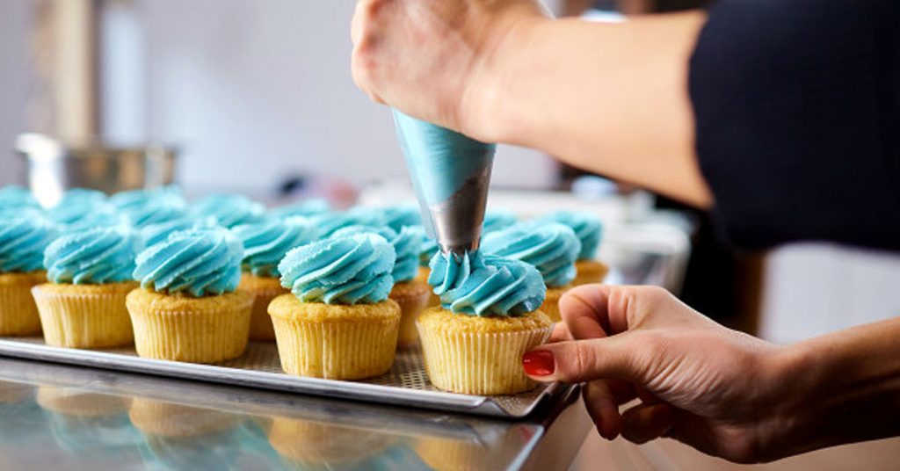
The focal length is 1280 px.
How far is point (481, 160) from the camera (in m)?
0.665
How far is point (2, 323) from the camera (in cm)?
80.6
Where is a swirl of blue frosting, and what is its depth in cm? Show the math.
Position in the image: (340, 270)
Edges: (282, 275), (392, 265)
Size in the image = √((392 − 282)² + (275 − 265)²) = 110 px
Real size ≈ 6.5 cm
Depth = focal length × real size ÷ size in the image = 1280 × 6.5 ÷ 110 = 75.6 cm
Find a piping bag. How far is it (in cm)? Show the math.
Position in the image: (446, 180)
Edges: (423, 120), (472, 250)
Size in the image = √((472 − 423)² + (250 − 120)²) = 139 px
Real size ≈ 7.2 cm
Depth = focal length × real size ÷ size in the image = 1280 × 7.2 ÷ 139 = 66.3 cm
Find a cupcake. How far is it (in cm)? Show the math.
Position in the image: (337, 309)
Edges: (325, 377), (350, 237)
Size in the image = √((350 − 325)² + (377 − 237)²) = 142 px
Real size ≈ 8.4 cm
Depth = focal length × real size ÷ size in the image = 1280 × 8.4 ÷ 142 = 75.7 cm
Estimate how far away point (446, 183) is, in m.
0.665
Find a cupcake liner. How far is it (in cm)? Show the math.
Position in the image: (335, 337)
Edges: (275, 334), (396, 341)
Size in the image = √((396 − 275)² + (341 − 334)²) = 121 px
Real size ≈ 7.1 cm
Depth = focal length × real size ÷ size in the image = 1280 × 7.1 ÷ 121 = 75.1 cm
